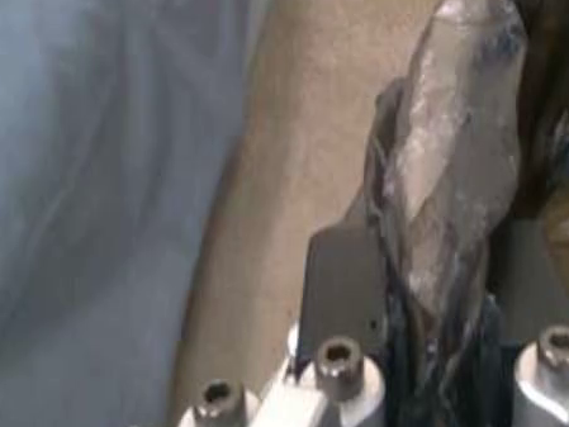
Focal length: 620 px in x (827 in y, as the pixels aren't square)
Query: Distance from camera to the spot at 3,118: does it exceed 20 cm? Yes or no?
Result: Yes
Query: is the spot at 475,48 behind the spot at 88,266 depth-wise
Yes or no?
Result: No
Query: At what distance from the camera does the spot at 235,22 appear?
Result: Approx. 66.4 cm
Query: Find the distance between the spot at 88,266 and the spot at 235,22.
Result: Approx. 30.3 cm
